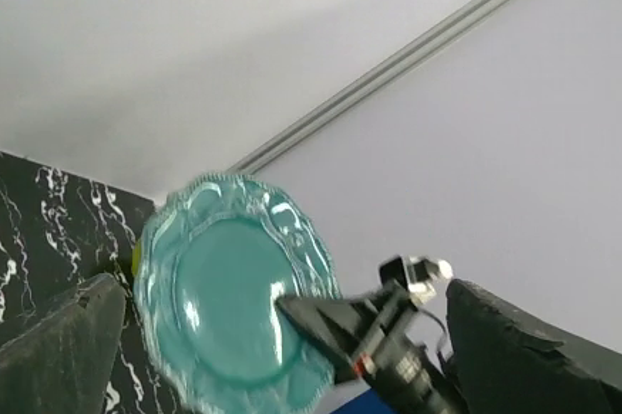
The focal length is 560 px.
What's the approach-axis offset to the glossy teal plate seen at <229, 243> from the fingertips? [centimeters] 20 cm
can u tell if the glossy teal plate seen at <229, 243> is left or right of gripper left
